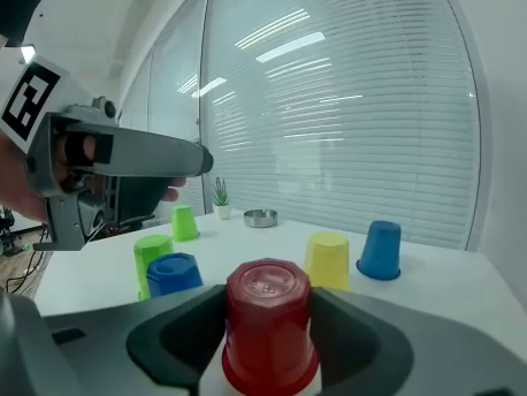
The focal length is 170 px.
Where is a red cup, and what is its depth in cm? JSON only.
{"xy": [268, 327], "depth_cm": 7.3}
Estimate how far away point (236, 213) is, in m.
0.620
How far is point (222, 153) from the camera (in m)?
0.759
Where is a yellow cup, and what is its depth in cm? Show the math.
Pixel: (328, 260)
Endpoints: (305, 261), (349, 261)
Span in the image = 349 - 305 = 44 px
Physical span ≈ 5.0 cm
Distance from the camera = focal length * physical span / span in the image = 170 * 5.0 / 44 = 19.3 cm
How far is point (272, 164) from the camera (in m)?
0.604
